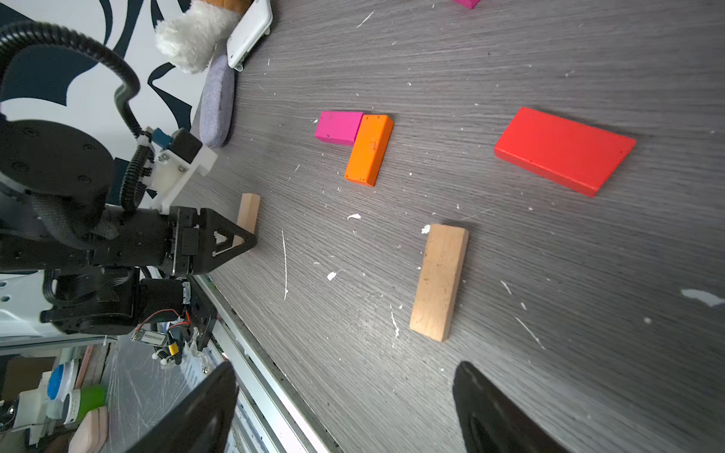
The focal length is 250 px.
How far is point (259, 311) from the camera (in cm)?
31.7
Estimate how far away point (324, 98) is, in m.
0.309
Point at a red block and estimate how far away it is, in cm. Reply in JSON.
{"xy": [572, 153], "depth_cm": 14.6}
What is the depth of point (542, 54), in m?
0.176
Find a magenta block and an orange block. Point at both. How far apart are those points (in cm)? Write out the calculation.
Magenta block: at (338, 125), depth ≈ 26.5 cm
Orange block: at (376, 125), depth ≈ 23.5 cm
Offset across the image ≈ 3.8 cm
Depth offset = 26.5 − 23.5 = 3.0 cm
Straight-line distance = √(offset across the image² + depth offset²) = √(3.8² + 3.0²) = 4.8 cm
